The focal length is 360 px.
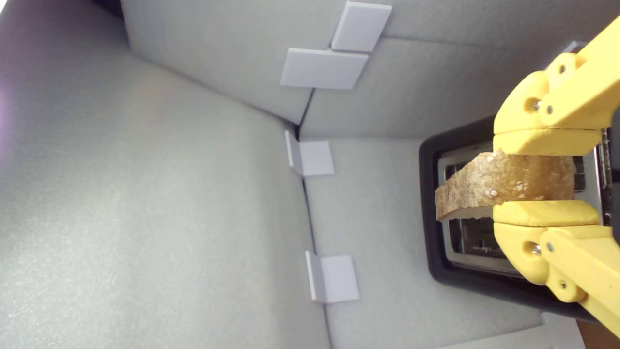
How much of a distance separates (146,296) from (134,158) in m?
0.155

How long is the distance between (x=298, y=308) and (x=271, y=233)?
0.106 metres

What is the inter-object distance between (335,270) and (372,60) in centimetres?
34.3

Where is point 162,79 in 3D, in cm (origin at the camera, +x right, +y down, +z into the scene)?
(-18.9, -13.9, 49.9)

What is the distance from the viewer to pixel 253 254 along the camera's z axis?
1.520 feet

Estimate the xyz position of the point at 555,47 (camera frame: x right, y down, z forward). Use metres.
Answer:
(0.420, -0.218, 0.585)

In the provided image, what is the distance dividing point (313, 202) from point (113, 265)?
0.380m

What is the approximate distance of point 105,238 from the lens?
34.1cm

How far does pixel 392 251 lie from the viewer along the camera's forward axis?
2.090ft

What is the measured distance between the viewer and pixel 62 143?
354 mm

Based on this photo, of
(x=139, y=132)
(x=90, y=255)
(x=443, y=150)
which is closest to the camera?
(x=90, y=255)

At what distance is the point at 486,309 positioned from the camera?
621 mm

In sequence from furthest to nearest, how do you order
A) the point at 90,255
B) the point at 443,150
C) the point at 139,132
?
the point at 443,150 > the point at 139,132 > the point at 90,255

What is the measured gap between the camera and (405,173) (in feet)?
2.360

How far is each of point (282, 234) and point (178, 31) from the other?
31.1 cm

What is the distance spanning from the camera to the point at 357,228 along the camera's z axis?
645 millimetres

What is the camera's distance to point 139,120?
1.430 ft

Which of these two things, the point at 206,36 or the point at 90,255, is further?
the point at 206,36

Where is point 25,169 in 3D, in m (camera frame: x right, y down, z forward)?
(-0.241, -0.009, 0.316)

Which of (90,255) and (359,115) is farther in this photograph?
(359,115)

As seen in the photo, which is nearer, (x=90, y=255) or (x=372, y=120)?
(x=90, y=255)

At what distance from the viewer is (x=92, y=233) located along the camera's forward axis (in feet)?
1.095

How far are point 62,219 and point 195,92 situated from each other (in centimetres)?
27.5
